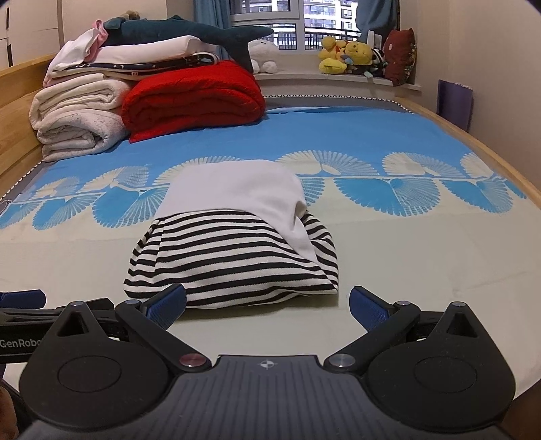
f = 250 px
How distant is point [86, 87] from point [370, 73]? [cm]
151.9 cm
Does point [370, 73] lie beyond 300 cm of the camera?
No
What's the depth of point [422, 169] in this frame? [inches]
23.8 in
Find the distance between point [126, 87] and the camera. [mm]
852 mm
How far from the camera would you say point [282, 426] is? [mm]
37 mm
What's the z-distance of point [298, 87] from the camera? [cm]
128.3 cm
